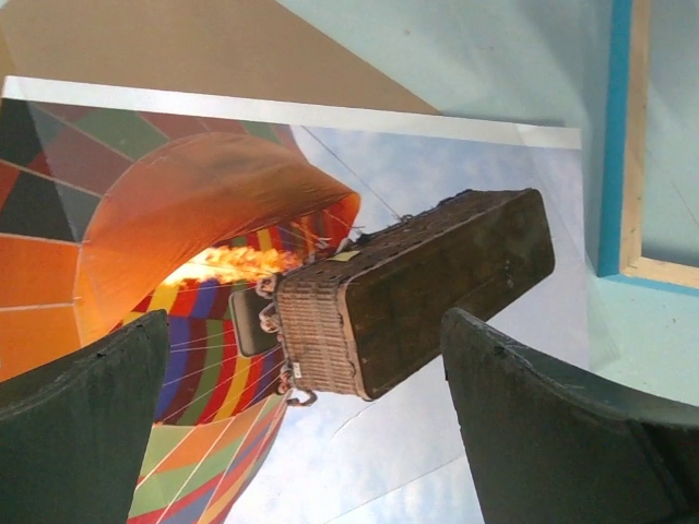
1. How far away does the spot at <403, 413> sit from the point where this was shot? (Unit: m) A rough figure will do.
~0.30 m
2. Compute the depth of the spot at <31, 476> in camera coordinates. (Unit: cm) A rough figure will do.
~7 cm
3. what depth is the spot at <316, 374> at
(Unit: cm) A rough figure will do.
~29 cm
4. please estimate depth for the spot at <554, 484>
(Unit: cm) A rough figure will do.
~9 cm
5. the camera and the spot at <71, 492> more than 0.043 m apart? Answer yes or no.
yes
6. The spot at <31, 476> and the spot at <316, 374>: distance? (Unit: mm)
~224 mm
